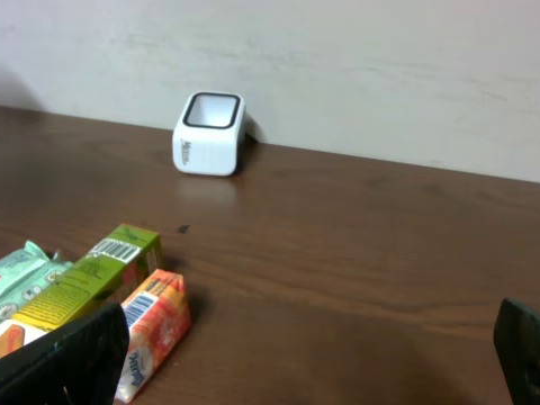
Input: If the white scanner were moved slightly rightward in the frame, would it get farther from the green-and-white packet located at (0, 288) in the image?
[A] no
[B] yes
Output: [B]
Input: If a scanner read this picture from top to bottom, which of the green-and-white packet located at (0, 288) or the white scanner would get scanned first?
[A] the white scanner
[B] the green-and-white packet
Output: [A]
Input: Where should a highlight box go to cover the green-and-white packet located at (0, 288), left or right?
[A] left
[B] right
Output: [A]
Input: When painting this scene from back to front, would the green-and-white packet located at (0, 288) be painted after the white scanner?
[A] yes
[B] no
Output: [A]
Input: Which direction, right or left, in the camera's frame, would you tell someone to slide the gripper so it sits level with the white scanner side to side?
[A] left
[B] right
Output: [A]
Input: If the rule is 'grab the green-and-white packet located at (0, 288) unless it is closer to the camera than the white scanner', should the green-and-white packet located at (0, 288) be grabbed?
[A] yes
[B] no
Output: [B]
